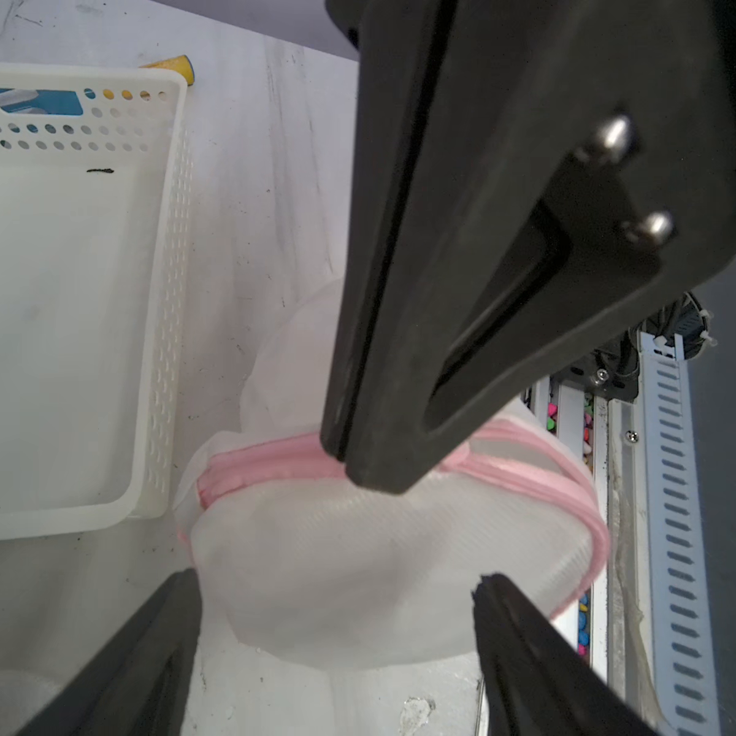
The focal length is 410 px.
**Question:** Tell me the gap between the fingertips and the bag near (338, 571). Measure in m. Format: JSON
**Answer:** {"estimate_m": 0.028}

